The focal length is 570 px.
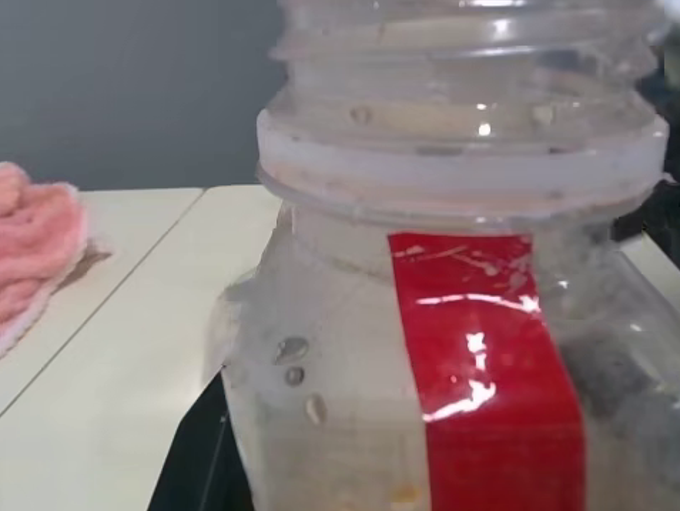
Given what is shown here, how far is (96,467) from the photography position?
0.253m

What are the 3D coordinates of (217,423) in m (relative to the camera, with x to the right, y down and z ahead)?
(-0.014, 0.020, 0.068)

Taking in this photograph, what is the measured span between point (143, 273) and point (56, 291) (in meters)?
0.059

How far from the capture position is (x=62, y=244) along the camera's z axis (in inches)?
16.53

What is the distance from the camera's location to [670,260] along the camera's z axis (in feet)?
1.315

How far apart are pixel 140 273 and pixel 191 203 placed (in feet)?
0.446

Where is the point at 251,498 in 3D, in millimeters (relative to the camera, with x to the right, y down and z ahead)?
(-10, 28, 64)

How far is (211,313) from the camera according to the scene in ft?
1.188

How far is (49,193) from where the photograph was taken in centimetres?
55.3

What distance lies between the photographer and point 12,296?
0.377 metres

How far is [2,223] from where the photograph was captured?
1.442 feet

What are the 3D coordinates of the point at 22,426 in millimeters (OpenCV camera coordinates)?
(-155, 84, 283)

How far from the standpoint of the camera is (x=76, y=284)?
414 millimetres

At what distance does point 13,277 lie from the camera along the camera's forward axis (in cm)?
38.6

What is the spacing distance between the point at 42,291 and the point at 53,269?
18 millimetres
